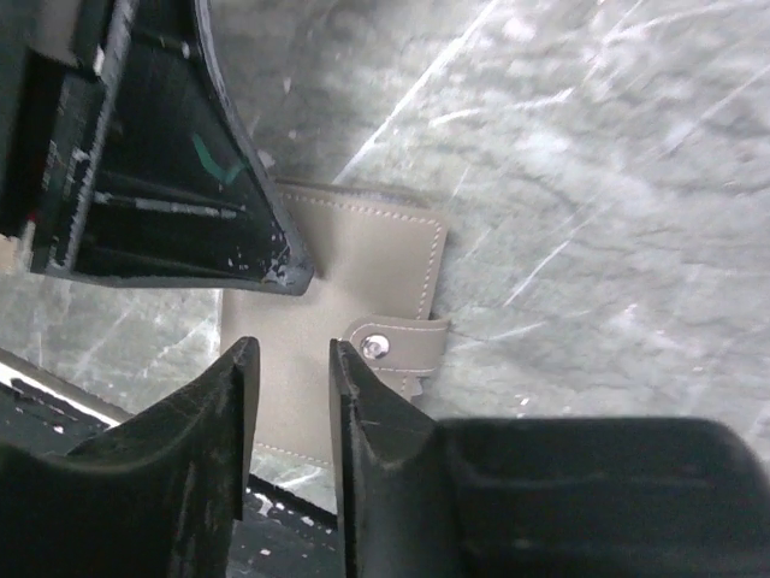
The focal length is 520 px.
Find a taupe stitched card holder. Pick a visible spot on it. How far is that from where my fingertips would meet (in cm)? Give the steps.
Where the fingertips would meet: pixel (293, 352), depth ≈ 14.9 cm
Taupe stitched card holder: pixel (377, 240), depth ≈ 18.5 cm
Forward = object depth − fingertip depth = 18.5 − 14.9 = 3.6 cm
Right of the fingertips ≈ 2.8 cm
Down from the fingertips ≈ -3.5 cm
Distance = √(forward² + right² + down²) = √(3.6² + 2.8² + (-3.5)²) = 5.7 cm
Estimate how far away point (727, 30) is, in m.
0.157
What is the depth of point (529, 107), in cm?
17.5
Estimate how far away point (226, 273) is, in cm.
16.2
